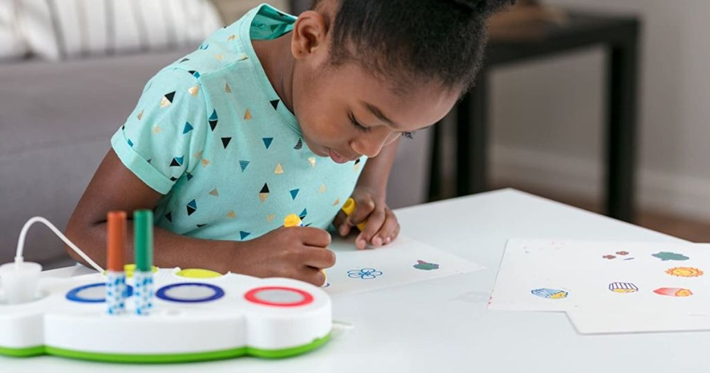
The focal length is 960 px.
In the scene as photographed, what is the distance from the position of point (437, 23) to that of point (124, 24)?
4.34 ft

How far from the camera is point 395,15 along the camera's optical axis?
717mm

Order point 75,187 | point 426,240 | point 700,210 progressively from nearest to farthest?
1. point 426,240
2. point 75,187
3. point 700,210

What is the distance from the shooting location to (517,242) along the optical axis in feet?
3.03

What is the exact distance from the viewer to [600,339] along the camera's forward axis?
673 mm

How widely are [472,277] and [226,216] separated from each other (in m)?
0.25

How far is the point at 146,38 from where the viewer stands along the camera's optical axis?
77.1 inches

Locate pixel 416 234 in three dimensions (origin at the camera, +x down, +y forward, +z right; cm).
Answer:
(5, 97, 6)

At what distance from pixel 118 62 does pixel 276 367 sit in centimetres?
130

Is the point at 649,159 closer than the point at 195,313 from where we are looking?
No

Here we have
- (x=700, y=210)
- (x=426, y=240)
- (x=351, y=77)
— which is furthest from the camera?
(x=700, y=210)

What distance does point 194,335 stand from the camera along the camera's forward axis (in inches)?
23.6

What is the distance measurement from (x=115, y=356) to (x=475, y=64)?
14.3 inches

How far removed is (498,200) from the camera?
3.55 feet

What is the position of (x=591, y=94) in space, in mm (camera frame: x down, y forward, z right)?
(-256, 2678, 660)

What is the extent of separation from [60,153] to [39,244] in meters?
0.13

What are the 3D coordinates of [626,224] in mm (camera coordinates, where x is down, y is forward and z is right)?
(40, 987, 279)

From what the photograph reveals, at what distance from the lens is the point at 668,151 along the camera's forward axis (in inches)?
101

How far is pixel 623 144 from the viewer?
2414mm

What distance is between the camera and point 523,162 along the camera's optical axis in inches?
113

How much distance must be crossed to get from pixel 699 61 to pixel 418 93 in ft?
6.28

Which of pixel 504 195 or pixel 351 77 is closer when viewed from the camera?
pixel 351 77

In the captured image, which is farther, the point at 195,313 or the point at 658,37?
the point at 658,37
